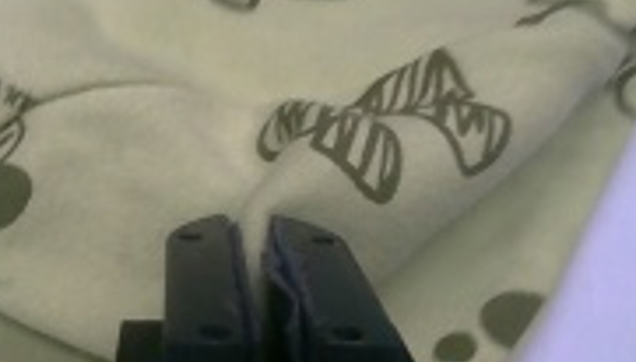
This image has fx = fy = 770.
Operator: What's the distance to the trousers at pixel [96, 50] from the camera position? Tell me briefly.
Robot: The camera is 5.1 inches from the trousers at pixel [96, 50].
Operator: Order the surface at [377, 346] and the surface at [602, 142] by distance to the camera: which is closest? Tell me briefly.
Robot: Going with the surface at [377, 346].
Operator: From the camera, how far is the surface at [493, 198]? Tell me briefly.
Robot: 5.8 inches from the camera.
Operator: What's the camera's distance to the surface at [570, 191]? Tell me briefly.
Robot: Depth: 6.1 inches.
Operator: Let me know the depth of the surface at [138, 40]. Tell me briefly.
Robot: Somewhere near 5.5 inches.
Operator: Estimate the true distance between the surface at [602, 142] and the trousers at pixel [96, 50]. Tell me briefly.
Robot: It's about 4.1 inches.
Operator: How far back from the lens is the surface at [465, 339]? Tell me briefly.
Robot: The surface at [465, 339] sits about 4.7 inches away.
